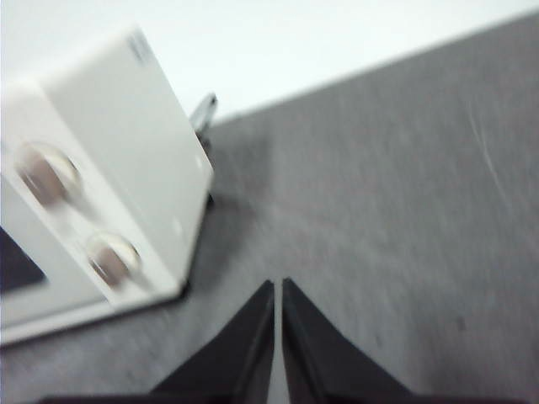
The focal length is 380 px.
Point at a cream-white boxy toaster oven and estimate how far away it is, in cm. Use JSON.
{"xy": [107, 172], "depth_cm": 26.2}
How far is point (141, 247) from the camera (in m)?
0.289
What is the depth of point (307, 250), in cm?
34.4
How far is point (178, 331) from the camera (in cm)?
31.7
